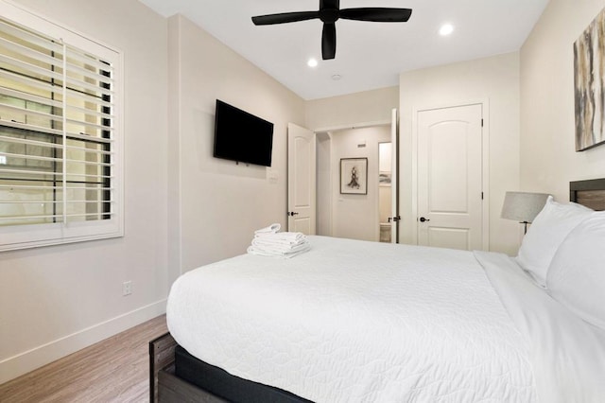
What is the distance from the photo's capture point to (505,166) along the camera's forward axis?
3084 mm

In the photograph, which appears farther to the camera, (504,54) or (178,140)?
(504,54)

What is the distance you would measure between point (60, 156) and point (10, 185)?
336 mm

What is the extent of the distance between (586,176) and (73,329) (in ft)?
12.0

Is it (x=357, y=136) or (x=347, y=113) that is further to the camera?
(x=357, y=136)

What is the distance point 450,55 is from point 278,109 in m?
2.26

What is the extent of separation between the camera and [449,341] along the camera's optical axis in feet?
2.67

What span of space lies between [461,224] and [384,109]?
1.97 m

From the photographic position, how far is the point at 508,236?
121 inches

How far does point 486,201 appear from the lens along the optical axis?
3156 millimetres

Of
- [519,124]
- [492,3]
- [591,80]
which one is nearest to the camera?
[591,80]

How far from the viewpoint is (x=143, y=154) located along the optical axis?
2.41m

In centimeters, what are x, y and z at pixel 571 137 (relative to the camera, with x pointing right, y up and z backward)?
(189, 45, -189)

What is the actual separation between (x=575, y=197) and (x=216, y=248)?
9.91ft

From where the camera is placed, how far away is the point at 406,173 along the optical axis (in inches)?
139

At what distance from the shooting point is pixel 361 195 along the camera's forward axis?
527cm

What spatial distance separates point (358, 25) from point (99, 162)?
2621 millimetres

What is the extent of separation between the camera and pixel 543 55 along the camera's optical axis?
2.35 metres

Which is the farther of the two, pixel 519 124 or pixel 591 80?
pixel 519 124

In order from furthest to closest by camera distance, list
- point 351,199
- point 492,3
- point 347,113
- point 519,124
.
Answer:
point 351,199
point 347,113
point 519,124
point 492,3

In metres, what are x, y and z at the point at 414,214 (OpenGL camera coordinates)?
(1.45, -0.16, -3.48)

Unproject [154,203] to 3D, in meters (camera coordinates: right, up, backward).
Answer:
(-1.38, -0.02, -2.51)

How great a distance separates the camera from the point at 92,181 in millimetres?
2100
